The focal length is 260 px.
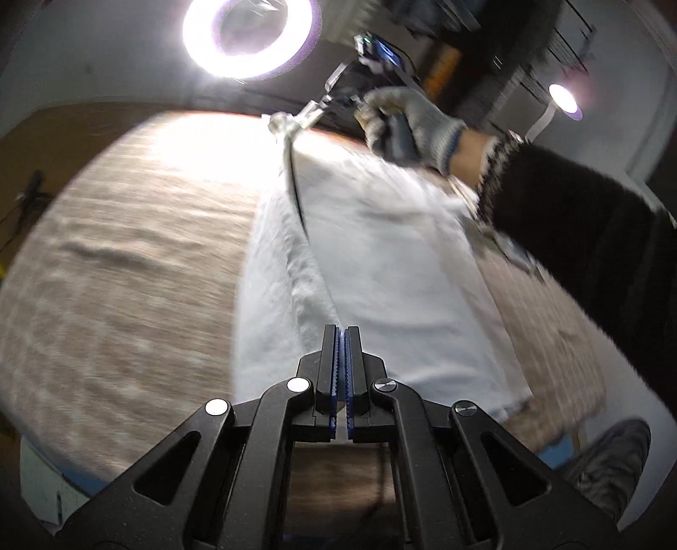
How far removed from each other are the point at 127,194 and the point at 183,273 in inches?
6.22

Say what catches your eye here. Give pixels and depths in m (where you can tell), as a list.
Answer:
- black cable (296, 199)
- beige checked cloth (127, 262): 0.184 m
- white T-shirt (394, 271): 0.293 m

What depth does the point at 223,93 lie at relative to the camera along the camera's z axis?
782 mm

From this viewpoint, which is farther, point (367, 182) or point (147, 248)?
point (367, 182)

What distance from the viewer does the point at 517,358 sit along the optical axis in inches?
10.94

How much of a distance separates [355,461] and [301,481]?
0.140 feet

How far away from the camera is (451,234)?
418mm

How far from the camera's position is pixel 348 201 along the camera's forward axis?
1.169 feet

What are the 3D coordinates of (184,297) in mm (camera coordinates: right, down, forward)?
(-129, 24, 188)

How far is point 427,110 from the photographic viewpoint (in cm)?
23.5

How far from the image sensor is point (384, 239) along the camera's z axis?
327 mm

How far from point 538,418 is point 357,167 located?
0.50 metres

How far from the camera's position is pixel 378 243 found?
1.037ft

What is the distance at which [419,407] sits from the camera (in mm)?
66

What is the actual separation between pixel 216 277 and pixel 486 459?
0.740 feet

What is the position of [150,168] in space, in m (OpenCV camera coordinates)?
(-0.267, -0.140, 0.276)

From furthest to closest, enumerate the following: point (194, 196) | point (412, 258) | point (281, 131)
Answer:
point (281, 131), point (412, 258), point (194, 196)

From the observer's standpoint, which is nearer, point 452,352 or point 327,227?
point 452,352
